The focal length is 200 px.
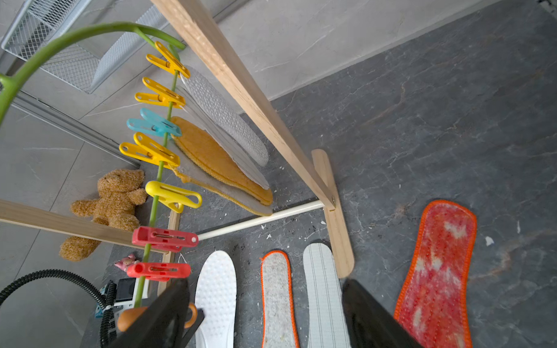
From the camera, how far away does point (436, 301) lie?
26.0cm

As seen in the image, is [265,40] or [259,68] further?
[259,68]

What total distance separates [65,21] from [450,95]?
0.761 metres

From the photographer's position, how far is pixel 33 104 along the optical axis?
581 mm

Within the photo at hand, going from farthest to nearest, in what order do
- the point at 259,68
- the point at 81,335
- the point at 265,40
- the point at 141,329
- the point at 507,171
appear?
the point at 81,335 > the point at 259,68 > the point at 265,40 > the point at 507,171 > the point at 141,329

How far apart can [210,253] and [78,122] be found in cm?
67.3

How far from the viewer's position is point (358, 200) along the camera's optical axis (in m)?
0.353

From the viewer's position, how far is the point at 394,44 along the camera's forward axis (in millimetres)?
440

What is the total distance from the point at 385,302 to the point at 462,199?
0.169 metres

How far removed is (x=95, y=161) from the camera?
0.712 meters

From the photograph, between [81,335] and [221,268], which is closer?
[221,268]

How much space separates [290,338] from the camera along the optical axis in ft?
1.028

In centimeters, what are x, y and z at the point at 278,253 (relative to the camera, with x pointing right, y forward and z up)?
(-0.1, 37.2, -13.5)

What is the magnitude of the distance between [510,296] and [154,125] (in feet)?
1.394

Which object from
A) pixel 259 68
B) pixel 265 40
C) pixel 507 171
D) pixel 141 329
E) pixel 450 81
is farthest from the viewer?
pixel 259 68

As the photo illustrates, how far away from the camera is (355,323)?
8.5 cm

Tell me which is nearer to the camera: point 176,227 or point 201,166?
point 201,166

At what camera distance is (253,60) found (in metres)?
0.503

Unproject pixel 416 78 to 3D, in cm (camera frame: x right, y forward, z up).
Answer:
(25.3, 38.8, 16.5)

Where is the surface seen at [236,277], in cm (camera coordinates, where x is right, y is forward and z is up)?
(-8.4, 40.1, -19.1)

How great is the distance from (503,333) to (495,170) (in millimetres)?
180

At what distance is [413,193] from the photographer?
32.2 cm

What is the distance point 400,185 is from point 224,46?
1.038 feet
